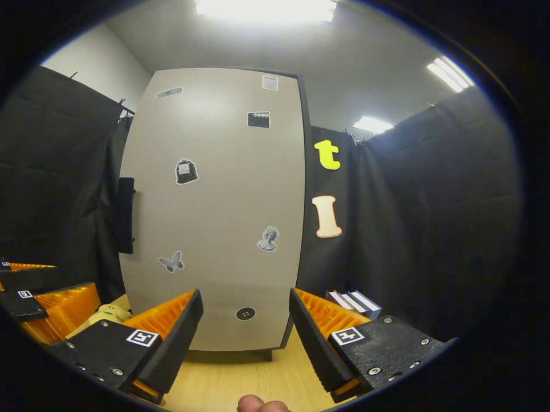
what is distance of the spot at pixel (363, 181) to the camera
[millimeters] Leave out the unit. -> 1040
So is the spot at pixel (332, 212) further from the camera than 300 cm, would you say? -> No
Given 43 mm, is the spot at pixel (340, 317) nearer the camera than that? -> No
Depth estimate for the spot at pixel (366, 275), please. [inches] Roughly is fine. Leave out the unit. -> 35
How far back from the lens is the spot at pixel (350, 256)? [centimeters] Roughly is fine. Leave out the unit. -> 103
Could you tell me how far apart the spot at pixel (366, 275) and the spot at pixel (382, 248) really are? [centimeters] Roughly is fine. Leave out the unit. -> 20
